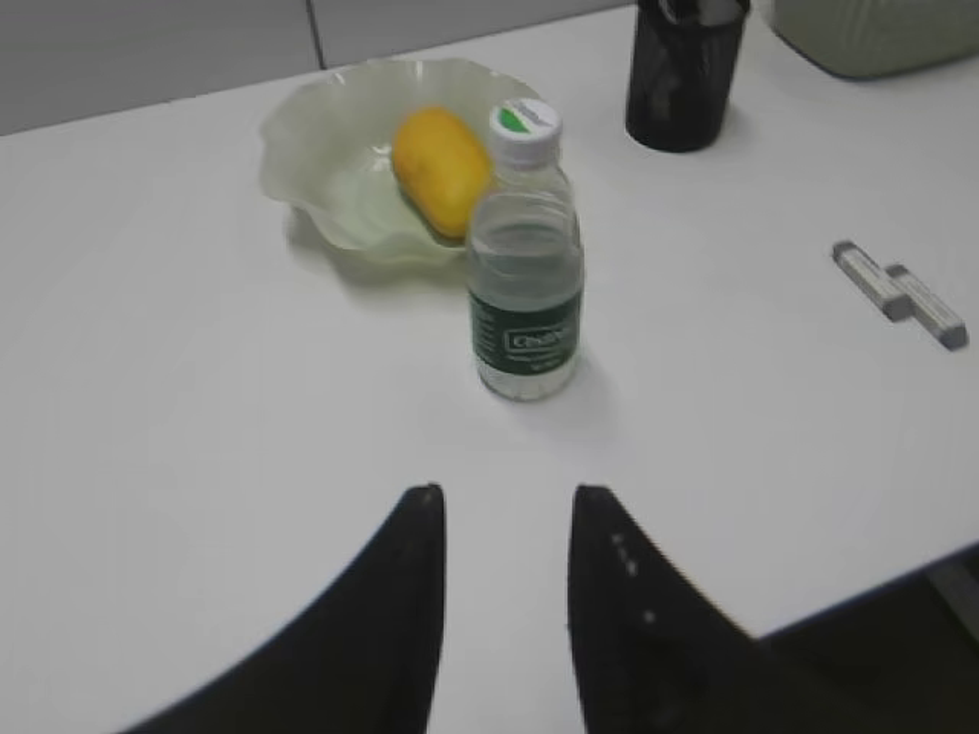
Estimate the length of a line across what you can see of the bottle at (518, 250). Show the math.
Real span ~ 5.4 cm
Edges: (468, 250), (580, 250)
Span in the image = 580 - 468 = 112 px
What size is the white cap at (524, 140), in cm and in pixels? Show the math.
Real span ~ 3.2 cm
Edges: (524, 98), (524, 168)
Span in the image = 168 - 98 = 70 px
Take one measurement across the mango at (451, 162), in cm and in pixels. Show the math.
Real span ~ 6.2 cm
Edges: (408, 197), (479, 141)
Span in the image = sqrt((479 - 408)**2 + (197 - 141)**2) = 90 px
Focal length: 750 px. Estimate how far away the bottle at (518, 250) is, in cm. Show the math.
Distance from the camera = focal length * real span / span in the image = 750 * 5.4 / 112 = 36.2 cm
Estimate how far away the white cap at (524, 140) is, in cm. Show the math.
Distance from the camera = focal length * real span / span in the image = 750 * 3.2 / 70 = 34.3 cm
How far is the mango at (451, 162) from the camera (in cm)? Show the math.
Distance from the camera = focal length * real span / span in the image = 750 * 6.2 / 90 = 51.7 cm
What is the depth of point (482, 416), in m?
0.426
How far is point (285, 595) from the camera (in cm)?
35.8
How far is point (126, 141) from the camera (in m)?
0.606
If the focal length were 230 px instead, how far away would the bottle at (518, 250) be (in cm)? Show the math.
Distance from the camera = focal length * real span / span in the image = 230 * 5.4 / 112 = 11.1 cm
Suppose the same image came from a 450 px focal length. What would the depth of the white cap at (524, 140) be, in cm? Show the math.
Distance from the camera = focal length * real span / span in the image = 450 * 3.2 / 70 = 20.6 cm
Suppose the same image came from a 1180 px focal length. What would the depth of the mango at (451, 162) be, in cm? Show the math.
Distance from the camera = focal length * real span / span in the image = 1180 * 6.2 / 90 = 81.3 cm
